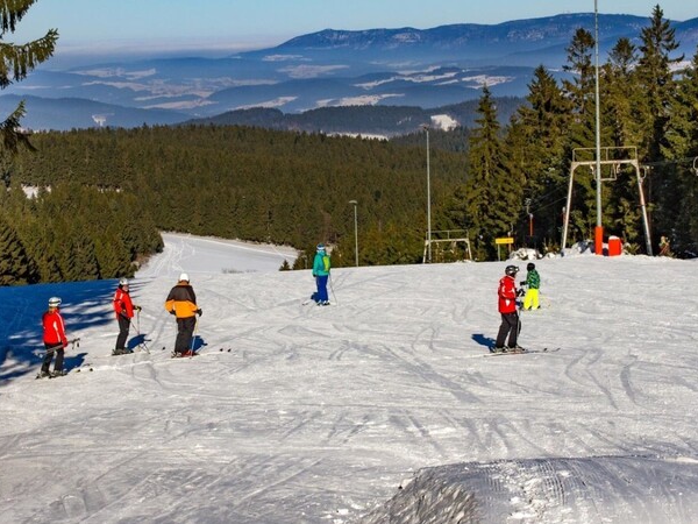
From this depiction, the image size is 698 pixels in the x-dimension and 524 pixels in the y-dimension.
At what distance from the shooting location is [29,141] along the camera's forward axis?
17.9 meters

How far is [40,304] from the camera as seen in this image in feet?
92.7

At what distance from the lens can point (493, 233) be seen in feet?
236

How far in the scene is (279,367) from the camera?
1889 centimetres

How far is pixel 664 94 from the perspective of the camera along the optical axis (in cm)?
7299

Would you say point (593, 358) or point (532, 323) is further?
point (532, 323)

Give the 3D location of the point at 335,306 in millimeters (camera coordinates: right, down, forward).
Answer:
(-354, 1193, 26548)

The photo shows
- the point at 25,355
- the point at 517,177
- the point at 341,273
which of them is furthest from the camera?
the point at 517,177

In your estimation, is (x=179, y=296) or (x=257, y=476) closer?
(x=257, y=476)

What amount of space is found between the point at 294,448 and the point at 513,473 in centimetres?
446

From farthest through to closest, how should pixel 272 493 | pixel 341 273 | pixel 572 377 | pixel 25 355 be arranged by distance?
pixel 341 273
pixel 25 355
pixel 572 377
pixel 272 493

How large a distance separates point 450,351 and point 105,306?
11.9 m

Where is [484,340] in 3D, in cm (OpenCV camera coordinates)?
(283, 164, 2071)

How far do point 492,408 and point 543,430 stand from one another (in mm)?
1573

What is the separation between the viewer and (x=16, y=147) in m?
17.7

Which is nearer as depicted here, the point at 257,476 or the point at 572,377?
the point at 257,476

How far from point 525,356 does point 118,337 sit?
27.7ft

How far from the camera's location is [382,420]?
14070 mm

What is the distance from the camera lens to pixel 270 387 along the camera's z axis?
17125 millimetres

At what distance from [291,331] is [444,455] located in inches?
442

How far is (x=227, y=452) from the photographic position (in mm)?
12966

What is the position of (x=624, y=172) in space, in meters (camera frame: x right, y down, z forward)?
(16.50, -5.34, 59.14)

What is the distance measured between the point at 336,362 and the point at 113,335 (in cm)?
658
